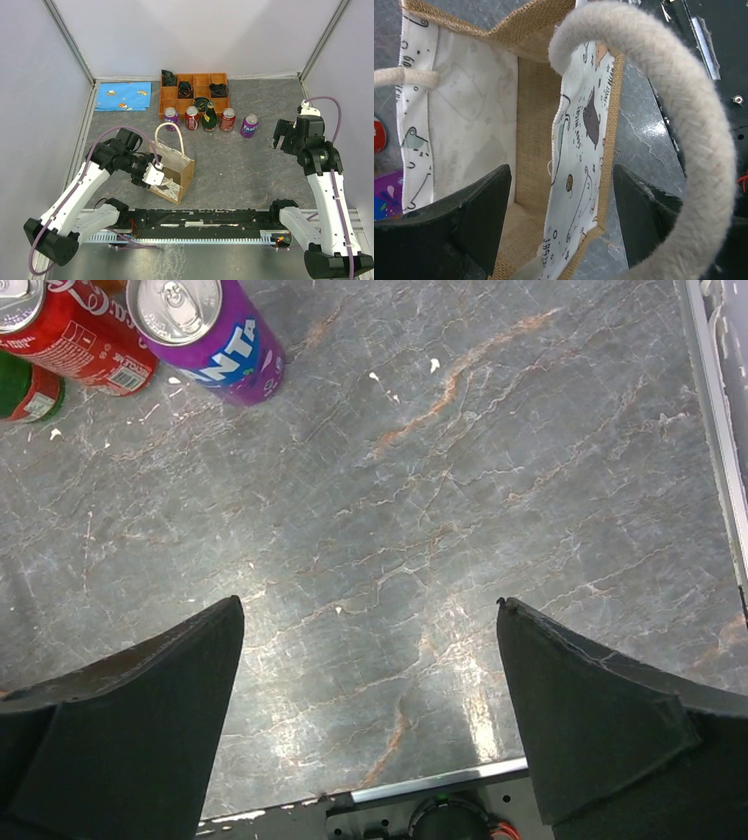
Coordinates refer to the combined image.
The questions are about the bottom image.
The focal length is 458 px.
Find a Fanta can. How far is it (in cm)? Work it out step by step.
Location: (211, 332)
Edges: (166, 361), (252, 302)
Apparent span = sqrt((252 - 166)^2 + (361 - 302)^2) = 104 px
True span: about 6.2 cm
Distance = focal length * true span / apparent span = 458 * 6.2 / 104 = 27.3 cm
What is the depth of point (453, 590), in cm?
36.2
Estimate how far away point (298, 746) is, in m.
0.38
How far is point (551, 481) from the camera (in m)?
0.35
